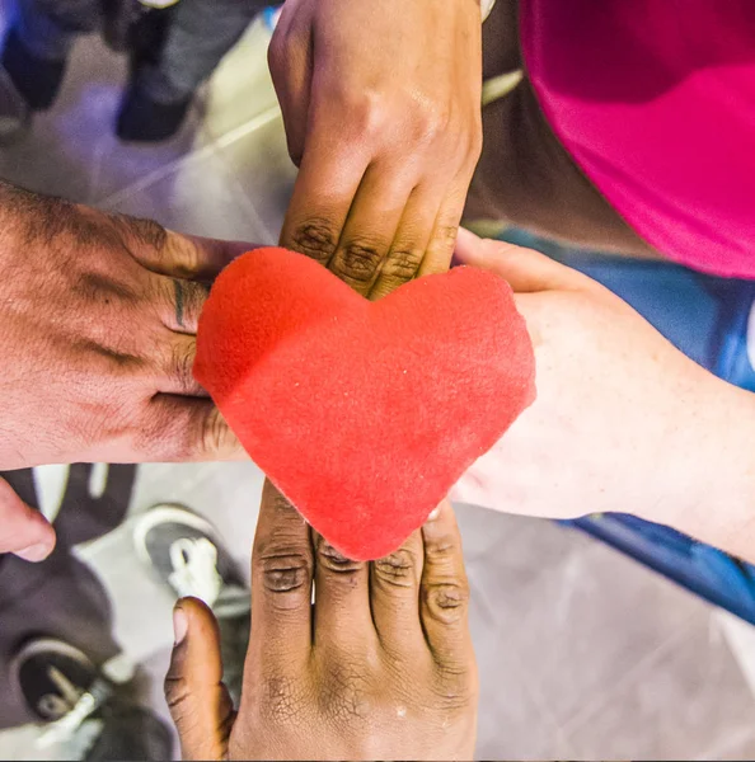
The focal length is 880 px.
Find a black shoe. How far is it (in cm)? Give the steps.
Position in the image: (191, 559)
Endpoints: (144, 513), (245, 612)
Span in the image = √((245 − 144)² + (612 − 513)²) = 141 px
Real span ≈ 16.0 cm
Depth = focal length × real span ÷ span in the image = 880 × 16.0 ÷ 141 = 99.9 cm
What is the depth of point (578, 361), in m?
0.820
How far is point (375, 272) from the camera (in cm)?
79.2
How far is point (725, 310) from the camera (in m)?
0.946
